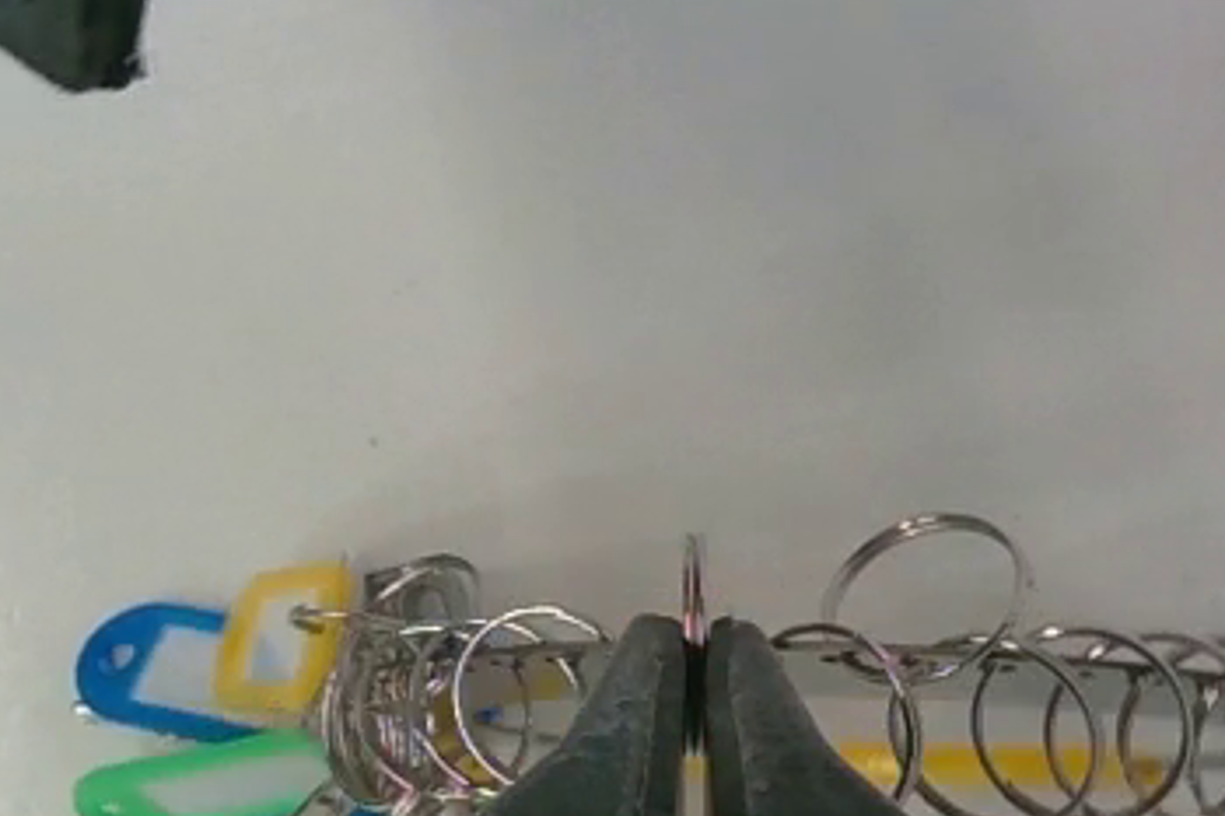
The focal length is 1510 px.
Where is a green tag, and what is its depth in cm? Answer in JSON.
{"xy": [211, 789], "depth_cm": 23.8}
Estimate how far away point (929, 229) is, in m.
0.29
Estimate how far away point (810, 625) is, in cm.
26.2
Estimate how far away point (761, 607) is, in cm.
26.4
